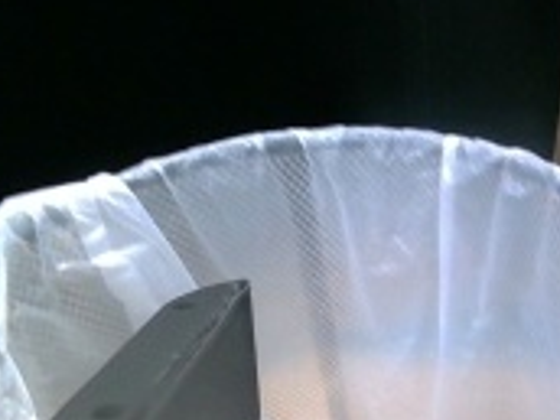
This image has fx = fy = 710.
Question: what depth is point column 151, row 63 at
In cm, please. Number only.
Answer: 86.3

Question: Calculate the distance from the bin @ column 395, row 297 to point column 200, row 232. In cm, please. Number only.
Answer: 8.3

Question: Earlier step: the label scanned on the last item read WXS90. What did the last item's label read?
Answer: The last item's label read WXS90.

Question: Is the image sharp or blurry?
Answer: Somewhat blurry

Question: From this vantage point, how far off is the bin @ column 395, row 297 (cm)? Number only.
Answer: 29.0

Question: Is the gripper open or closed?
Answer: Can't tell from this view

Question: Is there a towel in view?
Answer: No, there isn't

